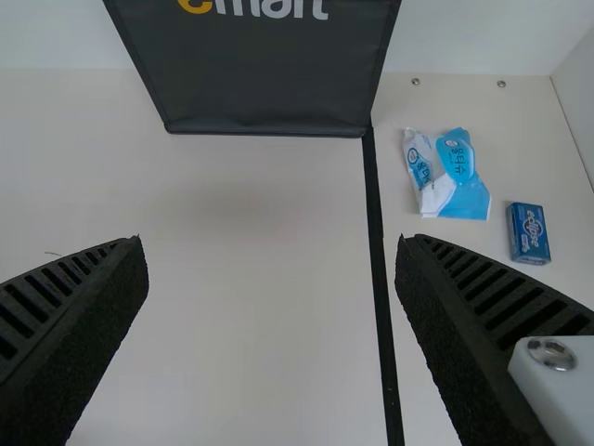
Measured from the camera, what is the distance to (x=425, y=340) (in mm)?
92

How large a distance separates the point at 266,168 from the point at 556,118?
1.502 ft

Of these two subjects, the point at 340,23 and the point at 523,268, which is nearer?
the point at 340,23

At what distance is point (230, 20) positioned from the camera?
0.371 m

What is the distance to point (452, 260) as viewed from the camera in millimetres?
98

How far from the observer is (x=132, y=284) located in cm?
10.4

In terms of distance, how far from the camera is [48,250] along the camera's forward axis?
45.3 centimetres

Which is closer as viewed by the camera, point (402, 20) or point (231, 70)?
point (231, 70)

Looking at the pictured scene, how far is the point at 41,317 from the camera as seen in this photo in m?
0.077

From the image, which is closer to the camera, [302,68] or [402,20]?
[302,68]

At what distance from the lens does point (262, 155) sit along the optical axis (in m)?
0.519

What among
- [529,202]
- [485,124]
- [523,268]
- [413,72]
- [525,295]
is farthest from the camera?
[413,72]

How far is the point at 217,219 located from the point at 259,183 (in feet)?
0.249

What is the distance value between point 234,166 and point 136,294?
0.416 meters

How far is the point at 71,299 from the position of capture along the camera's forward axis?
81 mm

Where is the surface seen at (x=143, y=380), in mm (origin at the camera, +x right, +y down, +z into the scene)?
(-167, 171, 391)

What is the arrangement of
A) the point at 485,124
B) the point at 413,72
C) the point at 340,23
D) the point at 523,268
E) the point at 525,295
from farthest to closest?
the point at 413,72 > the point at 485,124 > the point at 523,268 > the point at 340,23 > the point at 525,295

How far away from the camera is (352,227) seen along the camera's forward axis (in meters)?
0.474

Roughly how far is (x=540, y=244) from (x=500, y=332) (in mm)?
459

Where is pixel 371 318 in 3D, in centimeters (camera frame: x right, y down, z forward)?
(8.6, 11.2, 42.6)

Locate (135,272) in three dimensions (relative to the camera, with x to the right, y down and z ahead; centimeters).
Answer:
(-4.7, 1.5, 10.6)

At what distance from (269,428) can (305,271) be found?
17.4cm
